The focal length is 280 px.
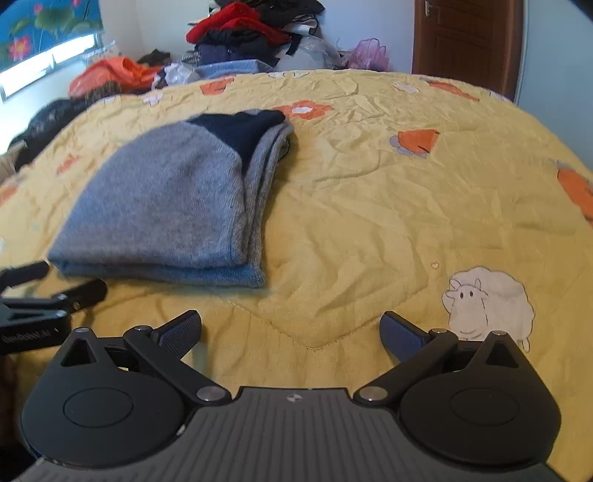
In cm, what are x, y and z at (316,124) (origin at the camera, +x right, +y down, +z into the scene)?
(3.1, -16.6, 34.6)

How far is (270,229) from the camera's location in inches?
8.07

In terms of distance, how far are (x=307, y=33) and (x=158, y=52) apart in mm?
1623

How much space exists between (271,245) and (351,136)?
0.652ft

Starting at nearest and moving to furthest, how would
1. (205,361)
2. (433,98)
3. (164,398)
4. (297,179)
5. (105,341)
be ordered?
(164,398) → (105,341) → (205,361) → (297,179) → (433,98)

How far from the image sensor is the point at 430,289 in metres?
0.157

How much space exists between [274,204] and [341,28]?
2.315 metres

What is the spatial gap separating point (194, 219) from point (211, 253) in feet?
0.140

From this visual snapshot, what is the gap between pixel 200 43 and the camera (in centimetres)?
141.1

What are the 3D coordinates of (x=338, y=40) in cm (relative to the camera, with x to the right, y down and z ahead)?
(37.4, -170.6, 177.6)

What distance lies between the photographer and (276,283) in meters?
0.172

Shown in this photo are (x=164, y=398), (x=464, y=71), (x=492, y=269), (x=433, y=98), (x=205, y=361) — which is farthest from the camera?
(x=464, y=71)

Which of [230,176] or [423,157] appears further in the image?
[423,157]

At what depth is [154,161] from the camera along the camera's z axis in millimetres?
236

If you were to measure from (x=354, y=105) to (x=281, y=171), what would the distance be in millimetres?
240

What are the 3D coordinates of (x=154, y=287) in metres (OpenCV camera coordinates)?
(-0.097, 0.028, 0.175)

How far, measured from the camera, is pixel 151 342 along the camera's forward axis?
0.075 meters

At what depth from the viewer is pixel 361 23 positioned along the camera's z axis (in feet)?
5.325

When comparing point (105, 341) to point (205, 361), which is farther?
point (205, 361)

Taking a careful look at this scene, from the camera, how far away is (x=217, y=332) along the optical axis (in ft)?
0.492

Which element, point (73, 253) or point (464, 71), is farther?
point (464, 71)

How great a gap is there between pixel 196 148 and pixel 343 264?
0.178m

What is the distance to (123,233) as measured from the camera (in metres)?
0.185
